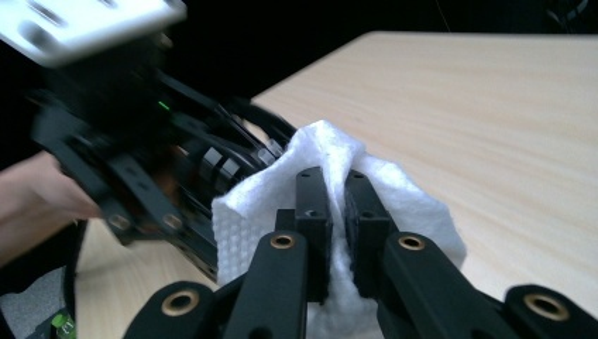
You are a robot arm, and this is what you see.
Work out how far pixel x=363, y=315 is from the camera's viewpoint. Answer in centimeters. 7.8 centimeters
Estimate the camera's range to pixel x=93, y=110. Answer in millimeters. 134 millimeters
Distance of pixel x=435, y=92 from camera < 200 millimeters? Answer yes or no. No
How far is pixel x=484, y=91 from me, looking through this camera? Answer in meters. 0.336 meters
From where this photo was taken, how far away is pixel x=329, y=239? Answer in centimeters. 8.0 centimeters
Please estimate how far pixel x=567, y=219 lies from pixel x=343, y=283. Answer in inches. 7.9 inches
